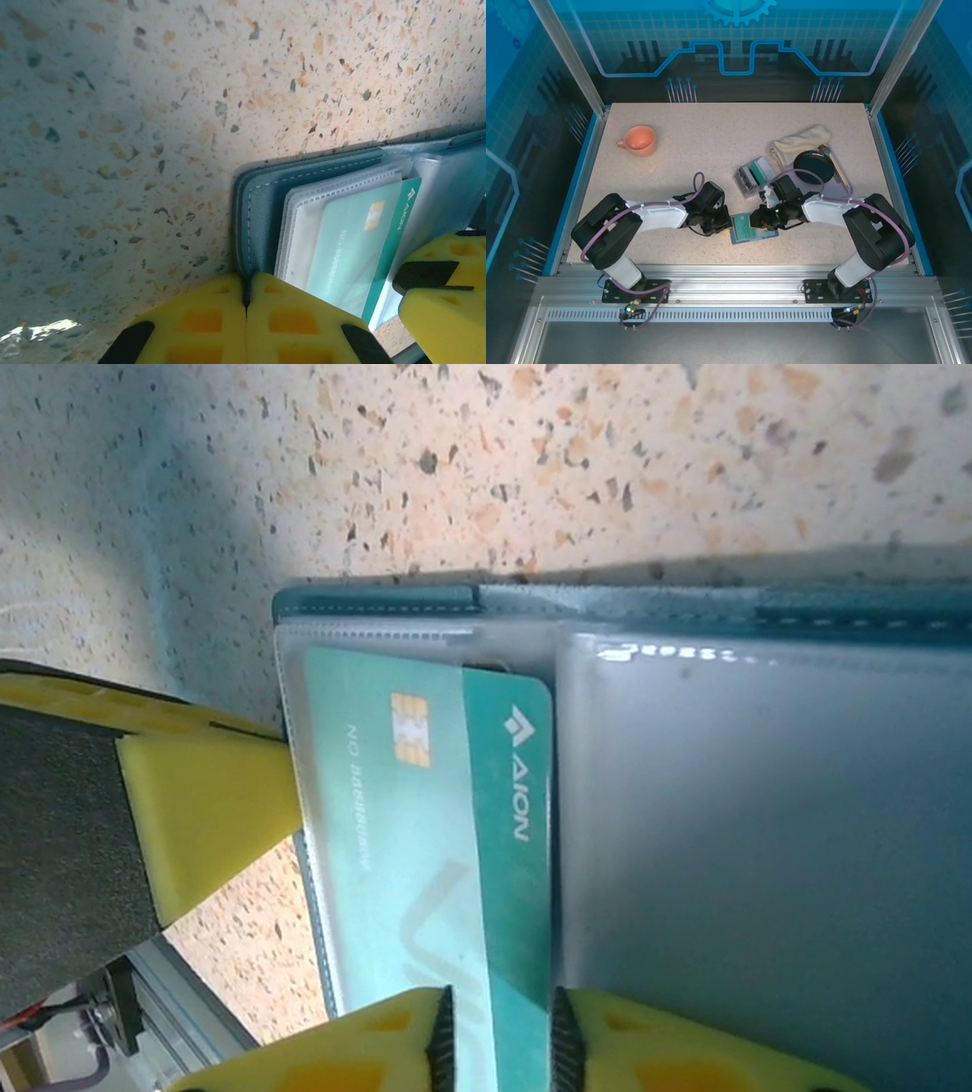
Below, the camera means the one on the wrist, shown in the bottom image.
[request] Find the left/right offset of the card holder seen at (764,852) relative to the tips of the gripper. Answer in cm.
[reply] right: 2.7
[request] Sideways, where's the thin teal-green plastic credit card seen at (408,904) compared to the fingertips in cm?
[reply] left: 1.6
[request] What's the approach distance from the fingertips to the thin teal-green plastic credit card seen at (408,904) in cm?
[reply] 2.5
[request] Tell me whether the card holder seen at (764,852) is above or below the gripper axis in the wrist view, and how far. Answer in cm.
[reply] up: 3.5
